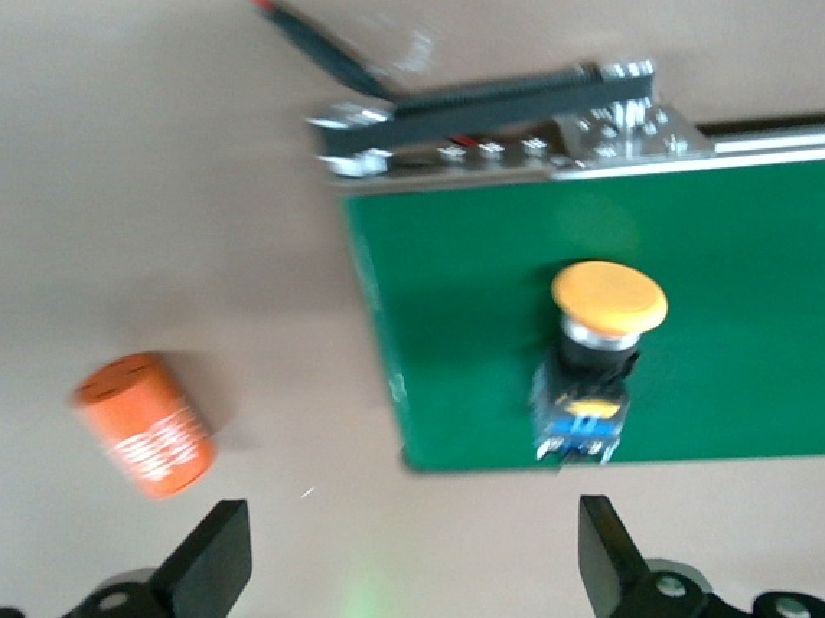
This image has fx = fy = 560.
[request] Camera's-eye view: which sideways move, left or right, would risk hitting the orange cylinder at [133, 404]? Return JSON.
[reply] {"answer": "left"}
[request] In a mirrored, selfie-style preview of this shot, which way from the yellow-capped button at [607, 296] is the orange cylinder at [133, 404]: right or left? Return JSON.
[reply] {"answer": "right"}
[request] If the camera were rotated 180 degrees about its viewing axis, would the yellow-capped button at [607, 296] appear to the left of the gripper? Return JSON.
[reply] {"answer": "yes"}
